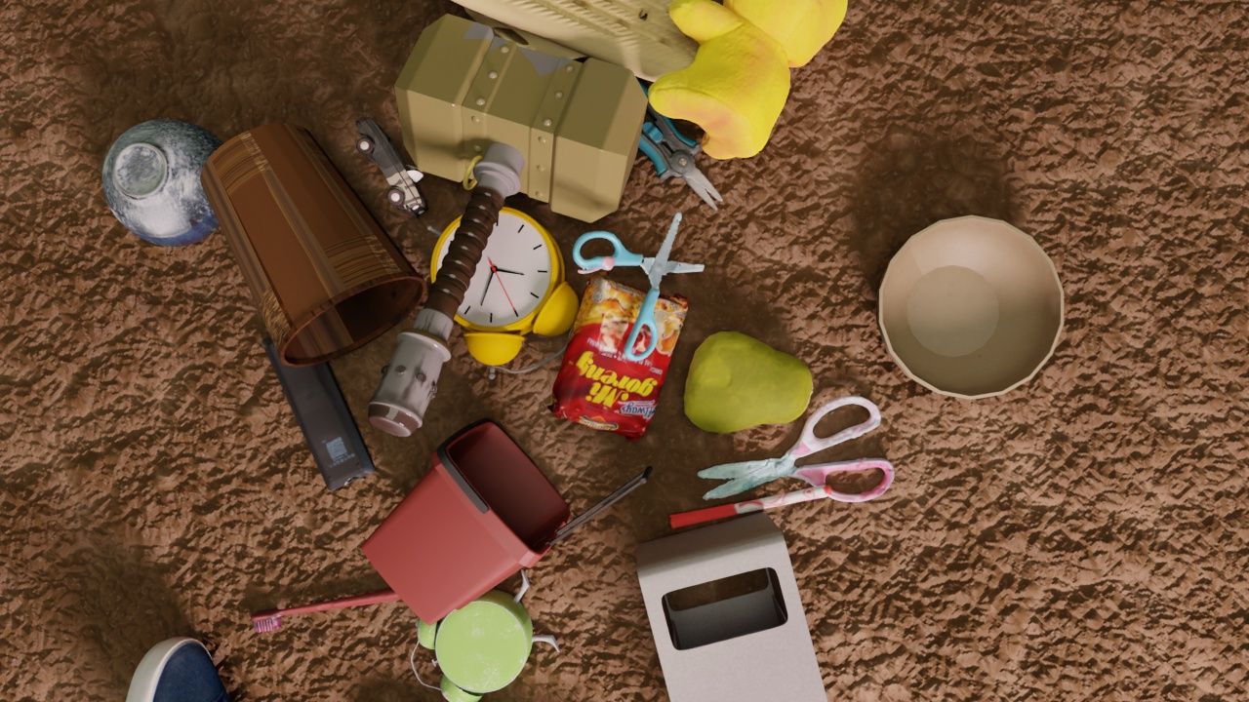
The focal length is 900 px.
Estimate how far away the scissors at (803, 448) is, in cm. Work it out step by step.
Edges: (702, 497), (874, 405)
True size across the line of sight ≈ 17.1 cm
Size in pixels = √((874 - 702)² + (497 - 405)²) = 195 px
Depth = focal length · true size / size in pixels = 900 · 17.1 / 195 = 78.9 cm
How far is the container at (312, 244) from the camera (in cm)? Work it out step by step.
Edges: (252, 129), (365, 344)
True size across the line of sight ≈ 20.4 cm
Size in pixels = √((365 - 252)² + (344 - 129)²) = 243 px
Depth = focal length · true size / size in pixels = 900 · 20.4 / 243 = 75.6 cm
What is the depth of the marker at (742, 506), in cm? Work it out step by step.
Edges: (670, 522), (832, 490)
True size across the line of sight ≈ 14.4 cm
Size in pixels = √((832 - 670)² + (522 - 490)²) = 165 px
Depth = focal length · true size / size in pixels = 900 · 14.4 / 165 = 78.5 cm
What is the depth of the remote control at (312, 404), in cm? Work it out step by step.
Edges: (268, 337), (336, 490)
True size across the line of sight ≈ 14.9 cm
Size in pixels = √((336 - 268)² + (490 - 337)²) = 167 px
Depth = focal length · true size / size in pixels = 900 · 14.9 / 167 = 80.3 cm
